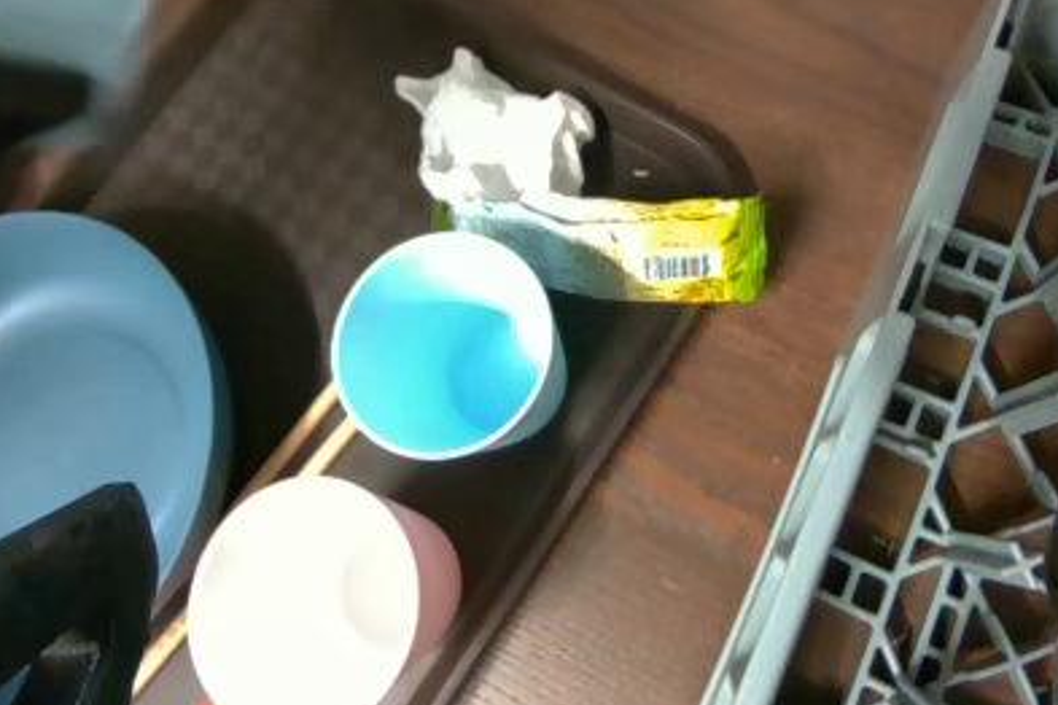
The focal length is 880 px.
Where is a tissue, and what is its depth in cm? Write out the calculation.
Position in the image: (502, 135)
Endpoints: (425, 131), (591, 115)
Size in the image = sqrt((591 - 425)^2 + (131 - 115)^2) = 167 px
True size: about 7.4 cm
Distance = focal length * true size / size in the image = 880 * 7.4 / 167 = 39.0 cm
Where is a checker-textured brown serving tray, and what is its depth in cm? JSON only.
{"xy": [251, 176], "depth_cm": 42.3}
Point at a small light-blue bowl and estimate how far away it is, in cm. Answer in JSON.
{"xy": [12, 386], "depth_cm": 40.3}
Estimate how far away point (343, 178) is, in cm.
41.5
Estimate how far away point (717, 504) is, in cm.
34.6
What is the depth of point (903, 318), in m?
0.260
